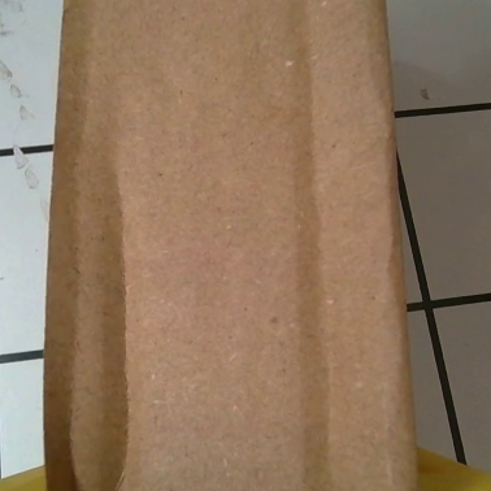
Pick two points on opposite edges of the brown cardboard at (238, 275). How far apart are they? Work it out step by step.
Physical size: about 4.3 cm
Edge pixels: (48, 275), (400, 275)
Size in pixels = 400 - 48 = 352 px
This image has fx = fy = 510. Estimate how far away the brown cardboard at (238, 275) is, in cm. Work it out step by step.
Depth = focal length * physical size / size in pixels = 510 * 4.3 / 352 = 6.2 cm
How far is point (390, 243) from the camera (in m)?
0.06
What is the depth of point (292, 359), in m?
0.06
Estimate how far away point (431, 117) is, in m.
0.26
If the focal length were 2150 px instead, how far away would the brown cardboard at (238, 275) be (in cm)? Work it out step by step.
Depth = focal length * physical size / size in pixels = 2150 * 4.3 / 352 = 26.3 cm
